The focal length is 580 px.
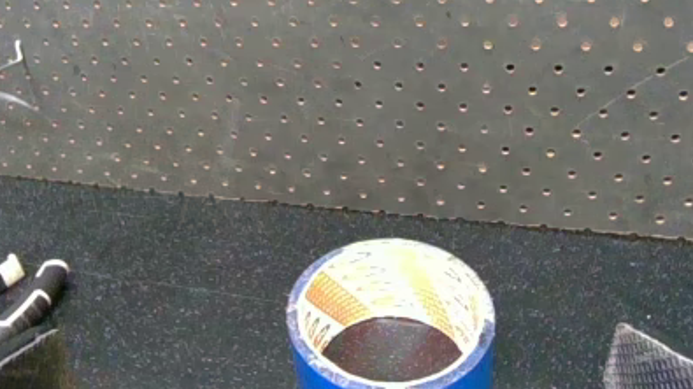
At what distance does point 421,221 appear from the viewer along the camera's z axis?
1.269 feet

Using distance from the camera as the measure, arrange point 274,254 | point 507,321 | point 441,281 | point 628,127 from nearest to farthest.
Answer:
point 441,281 < point 507,321 < point 628,127 < point 274,254

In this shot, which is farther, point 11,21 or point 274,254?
point 11,21

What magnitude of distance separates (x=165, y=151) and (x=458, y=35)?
228 mm

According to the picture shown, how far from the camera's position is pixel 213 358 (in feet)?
0.996

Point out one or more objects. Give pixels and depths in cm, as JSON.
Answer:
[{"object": "blue tape roll", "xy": [392, 353], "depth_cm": 29.6}]

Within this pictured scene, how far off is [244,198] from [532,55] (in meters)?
0.222

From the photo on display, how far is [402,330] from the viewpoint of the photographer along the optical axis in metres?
0.307

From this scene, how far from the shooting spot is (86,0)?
15.05 inches

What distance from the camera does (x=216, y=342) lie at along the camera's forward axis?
312 mm

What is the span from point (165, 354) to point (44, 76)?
0.245m

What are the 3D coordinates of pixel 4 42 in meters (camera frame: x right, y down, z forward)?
(-0.255, -0.113, 0.416)

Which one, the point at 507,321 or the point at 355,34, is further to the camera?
the point at 355,34

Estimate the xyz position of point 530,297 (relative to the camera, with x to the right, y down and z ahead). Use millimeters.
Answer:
(101, 56, 321)

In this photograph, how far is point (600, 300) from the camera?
316 millimetres

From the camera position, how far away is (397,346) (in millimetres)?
299

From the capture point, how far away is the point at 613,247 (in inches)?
13.74

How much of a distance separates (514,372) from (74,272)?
274 millimetres
